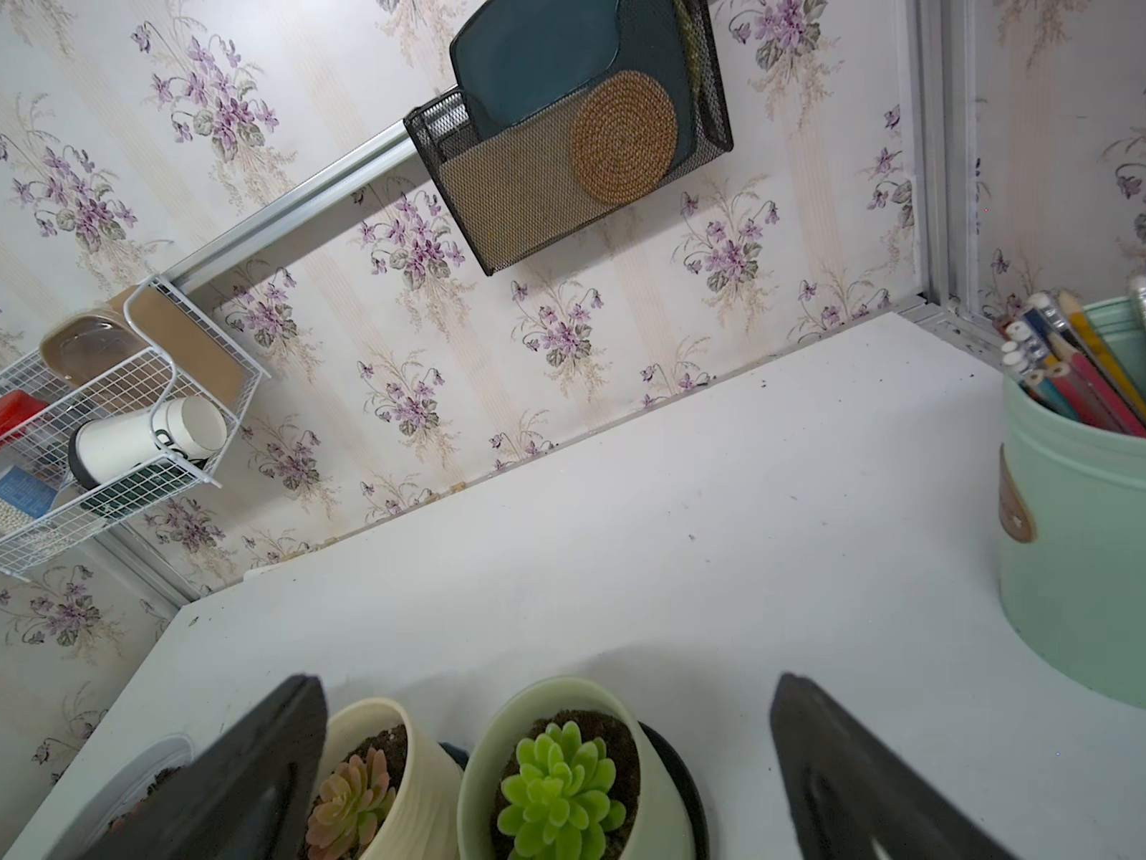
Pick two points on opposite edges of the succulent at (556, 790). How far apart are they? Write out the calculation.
Real size ≈ 5.3 cm
Edges: (501, 790), (608, 790)
Size in the image = 608 - 501 = 107 px
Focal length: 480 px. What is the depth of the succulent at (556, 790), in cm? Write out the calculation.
Depth = focal length * real size / size in the image = 480 * 5.3 / 107 = 23.8 cm
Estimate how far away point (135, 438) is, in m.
0.491
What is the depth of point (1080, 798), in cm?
22.3
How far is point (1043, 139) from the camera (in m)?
0.417
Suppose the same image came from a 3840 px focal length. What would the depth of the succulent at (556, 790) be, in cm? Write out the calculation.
Depth = focal length * real size / size in the image = 3840 * 5.3 / 107 = 190.2 cm
